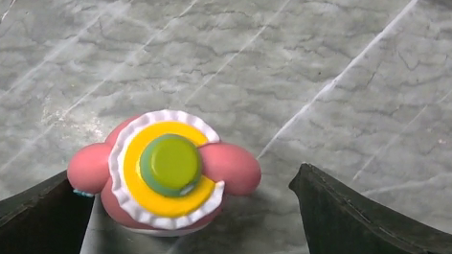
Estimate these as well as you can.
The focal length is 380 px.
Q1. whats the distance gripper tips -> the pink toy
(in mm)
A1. About 54 millimeters.

